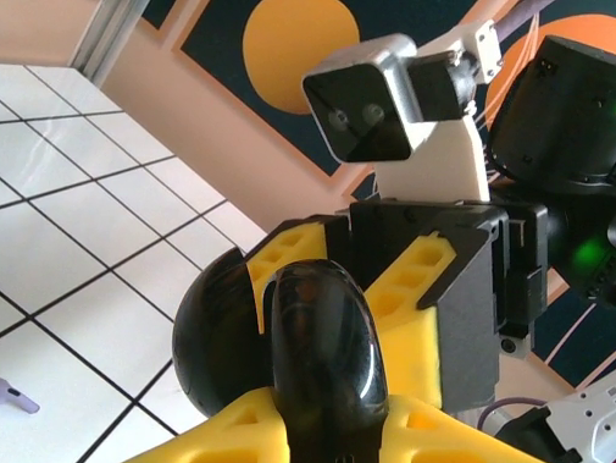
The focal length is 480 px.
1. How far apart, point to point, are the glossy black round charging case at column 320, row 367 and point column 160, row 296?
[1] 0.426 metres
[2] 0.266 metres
1
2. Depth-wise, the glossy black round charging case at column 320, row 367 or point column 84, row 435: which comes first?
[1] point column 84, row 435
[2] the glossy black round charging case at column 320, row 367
2
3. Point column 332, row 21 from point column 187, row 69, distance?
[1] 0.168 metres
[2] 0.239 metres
2
